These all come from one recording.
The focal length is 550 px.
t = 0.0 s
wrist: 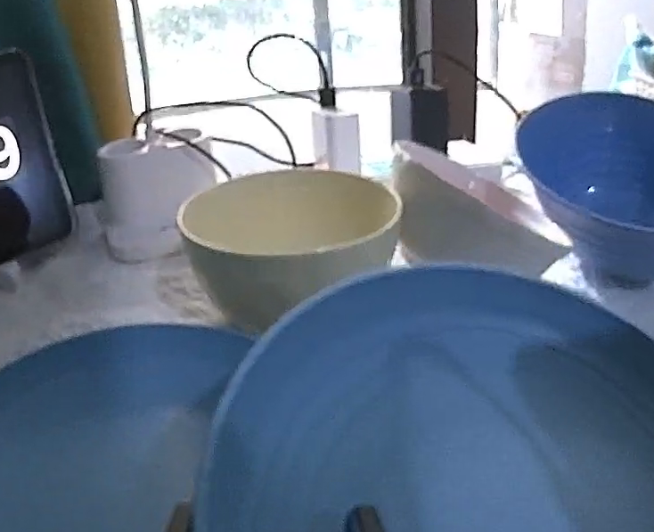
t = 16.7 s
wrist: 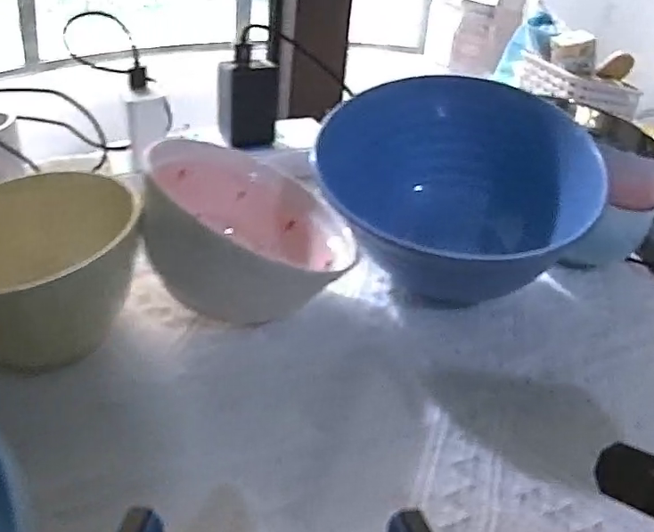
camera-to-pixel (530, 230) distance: 341 millimeters
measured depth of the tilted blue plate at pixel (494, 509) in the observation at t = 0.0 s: 138 millimeters
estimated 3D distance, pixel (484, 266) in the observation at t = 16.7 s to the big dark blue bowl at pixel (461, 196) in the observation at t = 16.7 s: 128 millimeters
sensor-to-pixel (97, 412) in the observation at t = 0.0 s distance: 228 millimeters
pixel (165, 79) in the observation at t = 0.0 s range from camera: 1887 millimeters
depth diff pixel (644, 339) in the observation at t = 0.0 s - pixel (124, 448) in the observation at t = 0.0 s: -33 millimeters
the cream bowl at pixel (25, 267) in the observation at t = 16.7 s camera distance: 283 millimeters
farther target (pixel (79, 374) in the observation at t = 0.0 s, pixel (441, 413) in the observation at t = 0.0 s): Pixel (79, 374) in the observation at t = 0.0 s
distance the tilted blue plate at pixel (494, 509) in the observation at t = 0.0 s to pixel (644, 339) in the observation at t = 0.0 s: 95 millimeters
